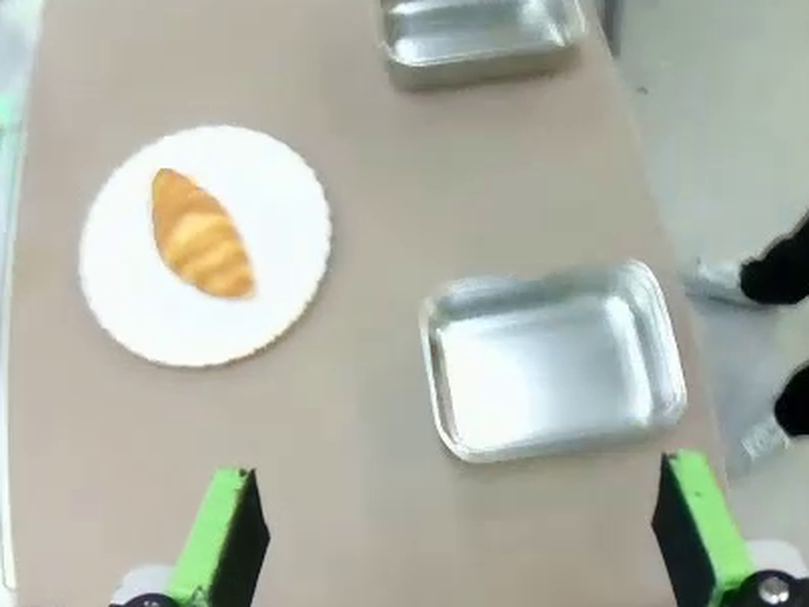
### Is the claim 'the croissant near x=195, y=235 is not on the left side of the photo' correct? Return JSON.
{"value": "no"}

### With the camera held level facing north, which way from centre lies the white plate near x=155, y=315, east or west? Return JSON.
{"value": "west"}

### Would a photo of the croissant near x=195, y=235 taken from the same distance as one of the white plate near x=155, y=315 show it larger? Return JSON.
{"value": "no"}

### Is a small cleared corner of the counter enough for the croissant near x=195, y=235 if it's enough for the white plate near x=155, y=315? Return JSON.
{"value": "yes"}

